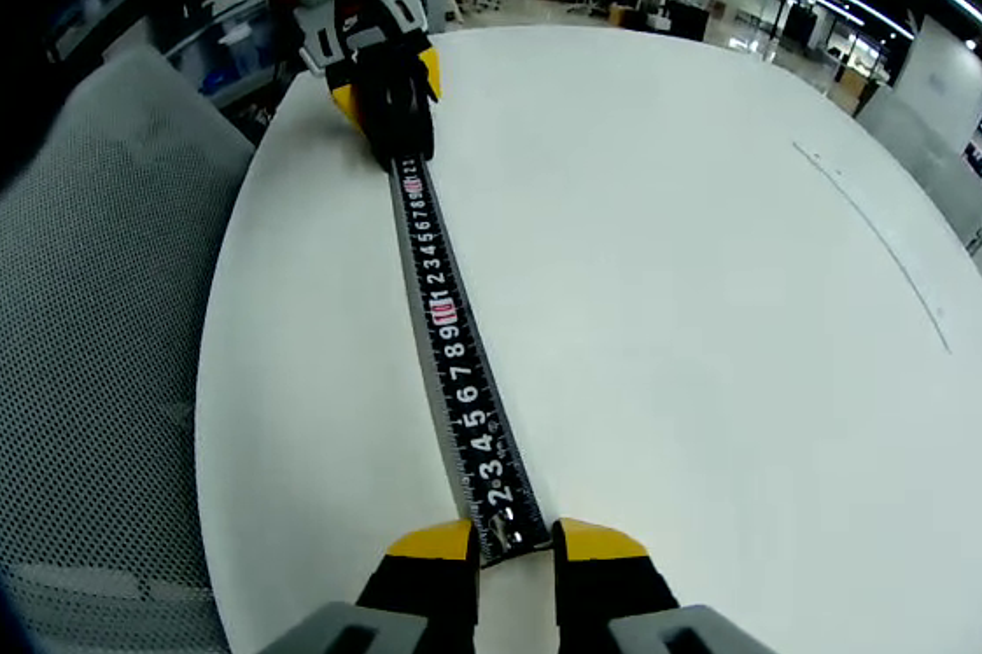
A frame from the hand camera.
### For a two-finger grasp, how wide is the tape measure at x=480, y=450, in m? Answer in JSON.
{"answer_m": 0.027}

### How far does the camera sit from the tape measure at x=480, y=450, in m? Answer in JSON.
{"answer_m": 0.130}

